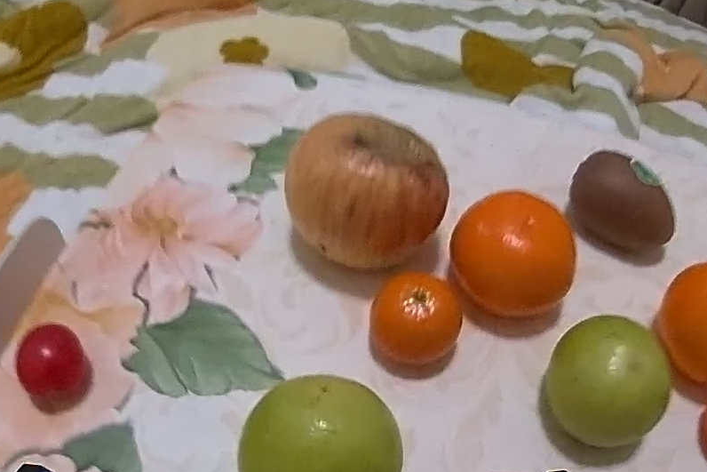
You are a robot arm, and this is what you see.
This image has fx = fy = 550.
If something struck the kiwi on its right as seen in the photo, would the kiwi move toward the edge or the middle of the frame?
the middle

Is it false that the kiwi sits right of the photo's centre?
no

